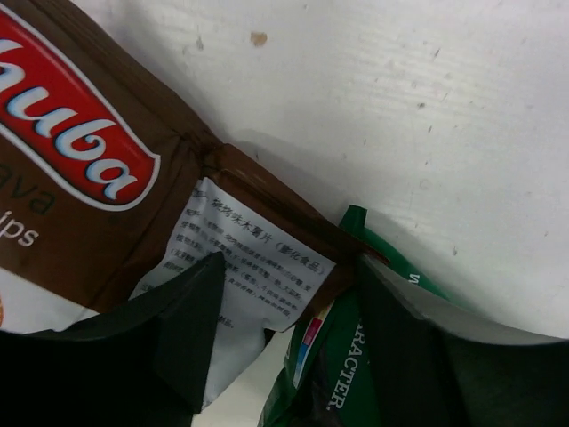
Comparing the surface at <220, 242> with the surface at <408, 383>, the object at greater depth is the surface at <220, 242>.
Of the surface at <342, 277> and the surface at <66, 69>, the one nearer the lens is the surface at <66, 69>.
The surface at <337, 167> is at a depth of 15.5 cm.
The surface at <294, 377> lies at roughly 15.1 cm from the camera.
